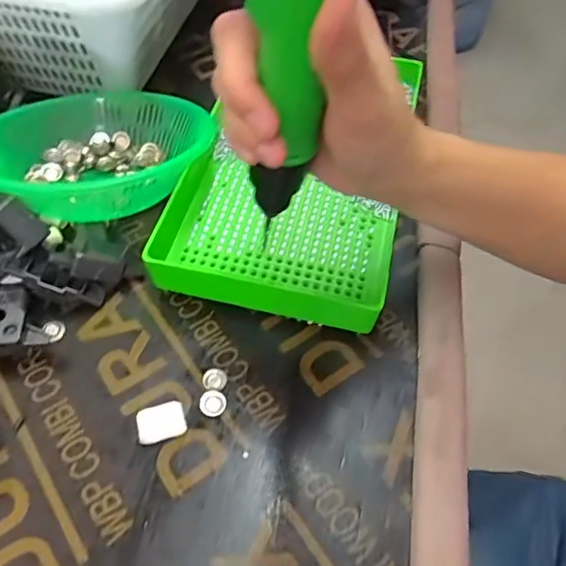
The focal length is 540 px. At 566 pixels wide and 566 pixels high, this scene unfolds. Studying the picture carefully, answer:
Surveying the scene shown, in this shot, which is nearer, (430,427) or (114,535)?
(114,535)

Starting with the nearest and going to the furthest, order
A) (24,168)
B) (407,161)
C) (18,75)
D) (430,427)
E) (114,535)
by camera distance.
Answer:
(407,161)
(114,535)
(430,427)
(24,168)
(18,75)

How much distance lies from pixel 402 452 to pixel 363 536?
5.1 centimetres

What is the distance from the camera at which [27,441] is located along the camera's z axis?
0.996ft

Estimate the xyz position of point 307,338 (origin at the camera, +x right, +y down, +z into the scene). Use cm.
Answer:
(1.5, 3.5, 34.2)

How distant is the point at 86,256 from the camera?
33.4 centimetres

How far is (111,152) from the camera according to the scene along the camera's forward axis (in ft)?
1.368

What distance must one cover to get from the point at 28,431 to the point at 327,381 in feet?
0.574

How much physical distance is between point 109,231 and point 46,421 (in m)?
0.133

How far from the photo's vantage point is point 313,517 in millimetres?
287

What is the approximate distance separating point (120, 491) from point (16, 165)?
238mm

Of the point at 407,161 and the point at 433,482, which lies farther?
the point at 433,482

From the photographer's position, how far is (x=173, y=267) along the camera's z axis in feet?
1.063

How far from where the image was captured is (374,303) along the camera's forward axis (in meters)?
0.314

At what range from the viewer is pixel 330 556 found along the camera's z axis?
27.7 centimetres

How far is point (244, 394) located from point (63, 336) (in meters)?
0.122

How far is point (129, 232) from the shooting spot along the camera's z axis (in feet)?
1.267

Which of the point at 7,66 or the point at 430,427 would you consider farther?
the point at 7,66

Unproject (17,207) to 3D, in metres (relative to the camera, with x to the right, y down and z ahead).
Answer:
(-0.160, -0.045, 0.326)

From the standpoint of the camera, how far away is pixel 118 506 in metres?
0.287

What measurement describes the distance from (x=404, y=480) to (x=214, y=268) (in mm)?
161

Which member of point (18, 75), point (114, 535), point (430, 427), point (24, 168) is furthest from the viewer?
point (18, 75)

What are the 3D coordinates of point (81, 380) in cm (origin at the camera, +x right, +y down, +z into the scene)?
(-12.1, 5.8, 32.5)
